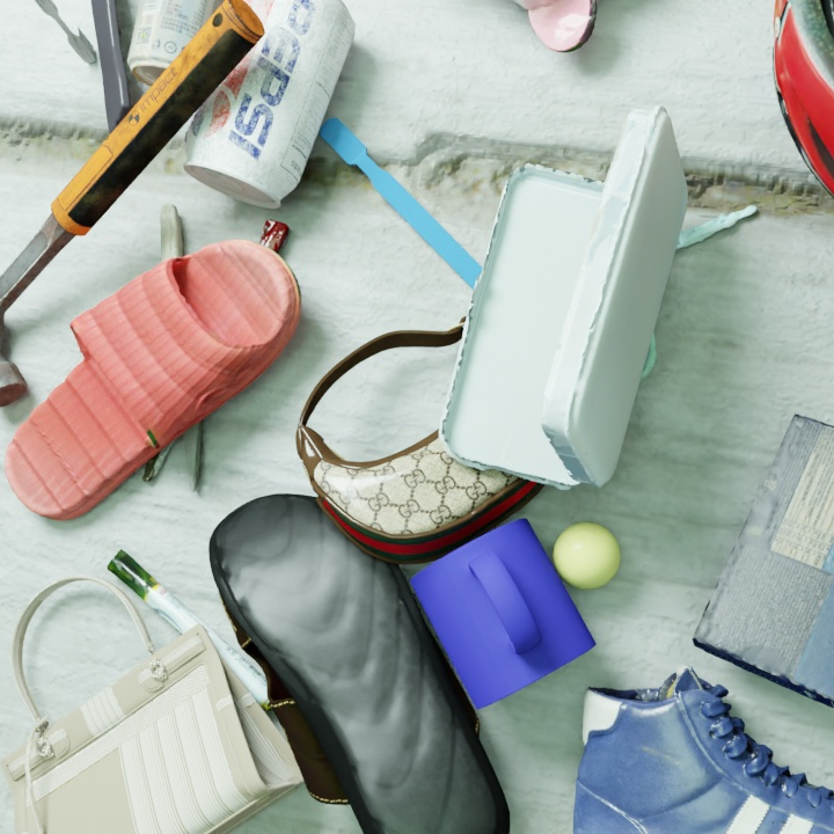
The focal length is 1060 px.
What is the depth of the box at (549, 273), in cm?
61.1
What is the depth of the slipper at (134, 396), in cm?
68.6
